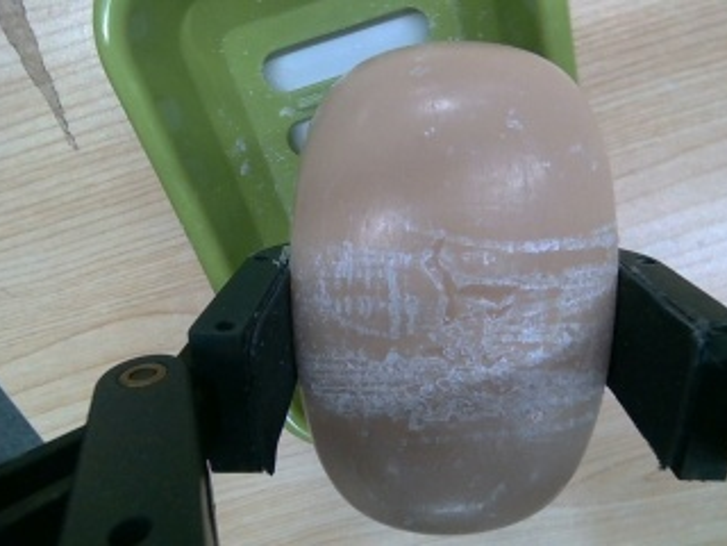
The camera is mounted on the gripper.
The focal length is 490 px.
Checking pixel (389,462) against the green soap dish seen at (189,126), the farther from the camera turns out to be the green soap dish seen at (189,126).
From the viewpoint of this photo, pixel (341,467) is 8.2 cm away.
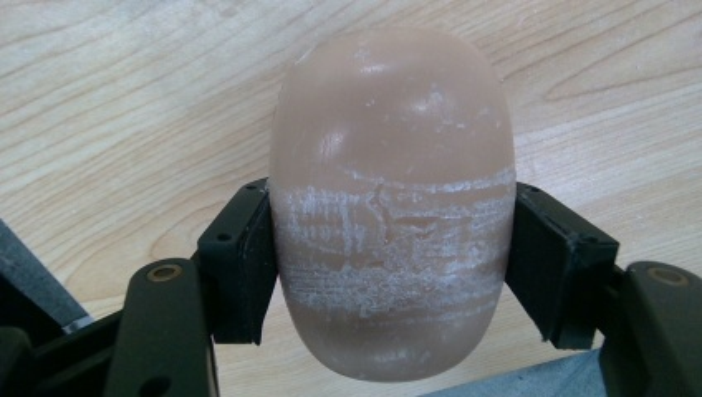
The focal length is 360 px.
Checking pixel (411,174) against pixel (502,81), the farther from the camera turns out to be pixel (502,81).
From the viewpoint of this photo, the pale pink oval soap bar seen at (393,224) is 6.8 cm away.
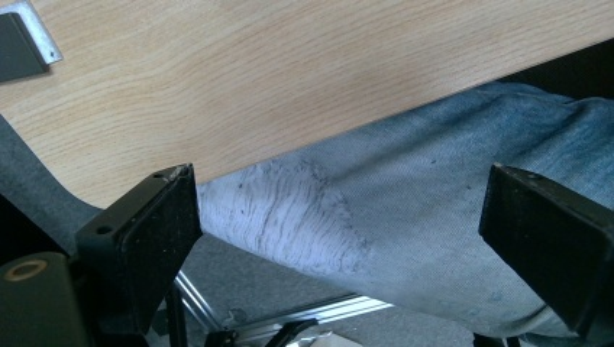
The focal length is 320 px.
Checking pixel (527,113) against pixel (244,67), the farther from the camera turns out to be pixel (527,113).
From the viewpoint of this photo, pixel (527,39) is 10.3 cm away.
